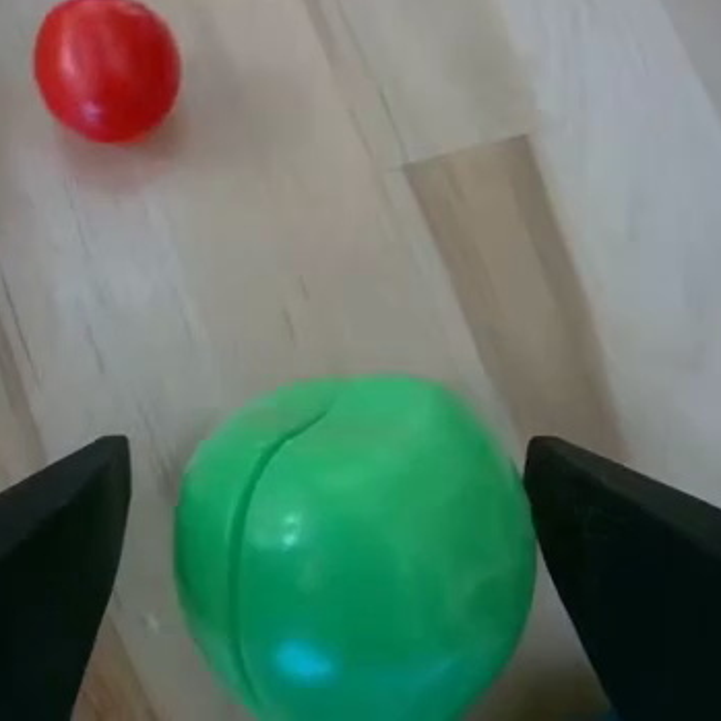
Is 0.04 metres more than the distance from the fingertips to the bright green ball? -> yes
